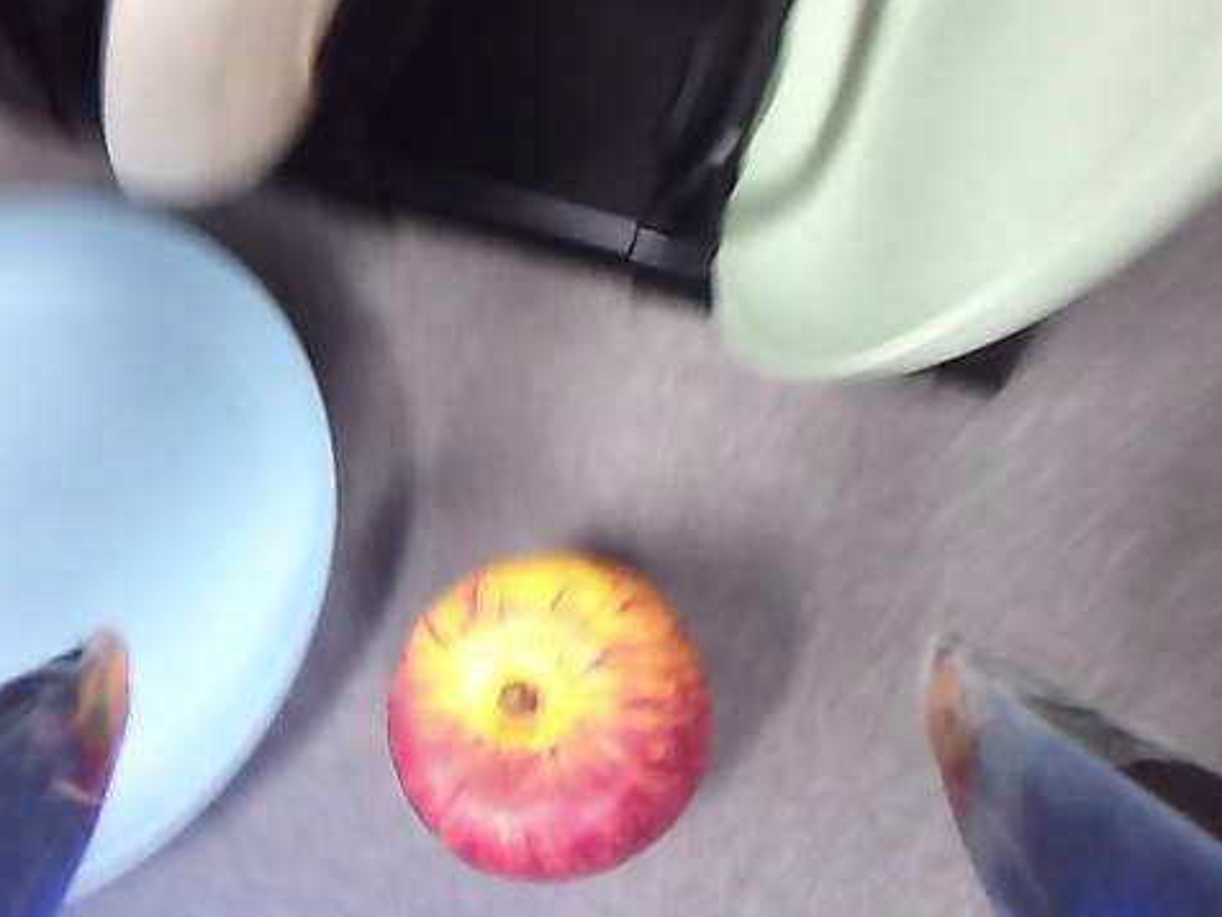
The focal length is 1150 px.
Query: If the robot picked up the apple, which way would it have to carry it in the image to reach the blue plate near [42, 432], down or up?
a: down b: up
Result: b
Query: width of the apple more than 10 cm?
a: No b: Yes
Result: a
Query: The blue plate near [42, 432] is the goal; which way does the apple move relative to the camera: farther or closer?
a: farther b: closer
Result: a
